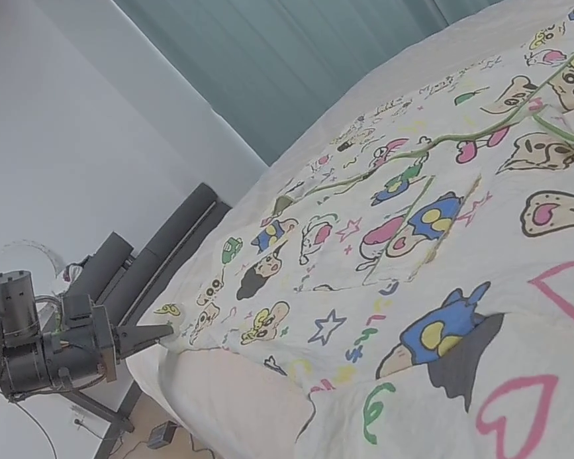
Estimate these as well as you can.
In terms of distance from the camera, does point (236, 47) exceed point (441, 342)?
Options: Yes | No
Yes
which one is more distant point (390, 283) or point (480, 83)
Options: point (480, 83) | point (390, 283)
point (480, 83)
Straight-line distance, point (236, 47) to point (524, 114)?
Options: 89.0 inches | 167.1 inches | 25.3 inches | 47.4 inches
89.0 inches
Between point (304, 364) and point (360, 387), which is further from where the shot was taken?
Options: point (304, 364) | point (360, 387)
point (304, 364)
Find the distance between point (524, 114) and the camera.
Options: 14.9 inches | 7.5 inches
7.5 inches
